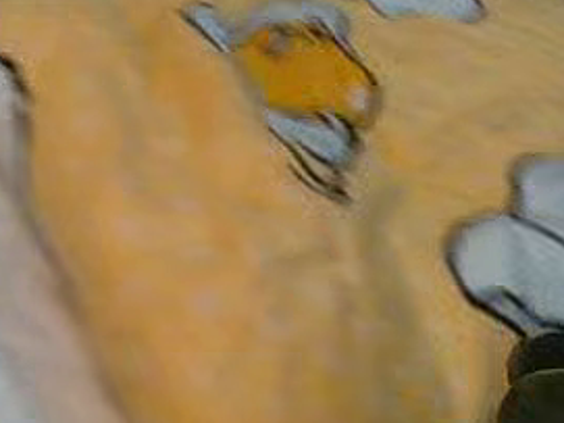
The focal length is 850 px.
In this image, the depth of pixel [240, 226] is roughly 35.2cm.
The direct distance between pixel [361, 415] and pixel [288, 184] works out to 11.2cm.
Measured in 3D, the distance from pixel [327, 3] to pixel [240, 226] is 35.9cm.
